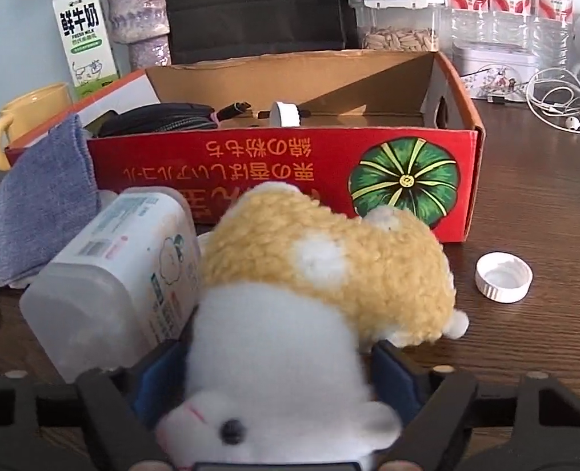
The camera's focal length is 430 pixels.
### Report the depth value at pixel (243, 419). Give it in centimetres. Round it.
Roughly 9 cm.

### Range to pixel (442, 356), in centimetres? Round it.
Roughly 17 cm.

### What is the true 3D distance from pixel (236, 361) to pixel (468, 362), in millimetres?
I get 113 mm.

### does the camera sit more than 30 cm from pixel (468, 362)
no

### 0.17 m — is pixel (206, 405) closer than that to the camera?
yes

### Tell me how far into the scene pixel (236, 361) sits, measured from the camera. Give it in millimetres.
Close to 104 mm.

